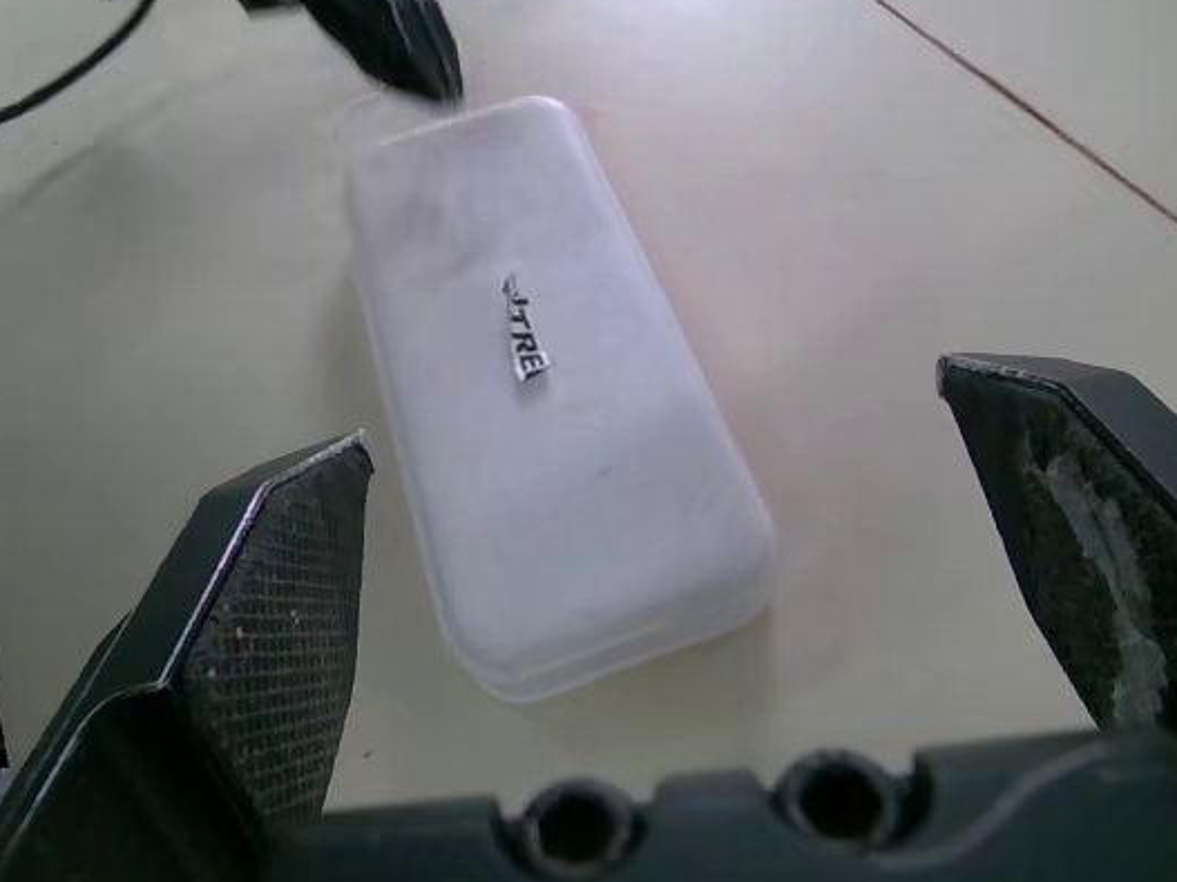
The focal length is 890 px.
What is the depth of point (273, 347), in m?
0.29
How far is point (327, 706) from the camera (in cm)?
8.1
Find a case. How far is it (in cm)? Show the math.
Position in the image: (552, 398)
Endpoints: (395, 440), (685, 343)
Size in pixels = √((685 - 395)² + (440 - 343)²) = 306 px
Actual size ≈ 9.0 cm
Depth = focal length · actual size / size in pixels = 890 · 9.0 / 306 = 26.2 cm
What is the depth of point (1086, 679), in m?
0.08
